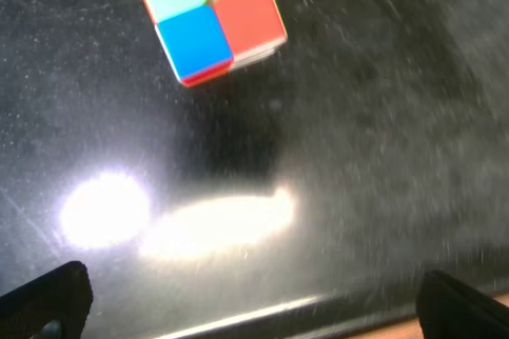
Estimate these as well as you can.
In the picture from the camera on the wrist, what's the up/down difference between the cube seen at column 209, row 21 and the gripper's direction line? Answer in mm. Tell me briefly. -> 59 millimetres up in the tool frame.
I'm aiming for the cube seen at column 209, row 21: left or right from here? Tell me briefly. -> I'd say left.
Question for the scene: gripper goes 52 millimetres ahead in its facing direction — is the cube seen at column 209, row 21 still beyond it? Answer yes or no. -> yes
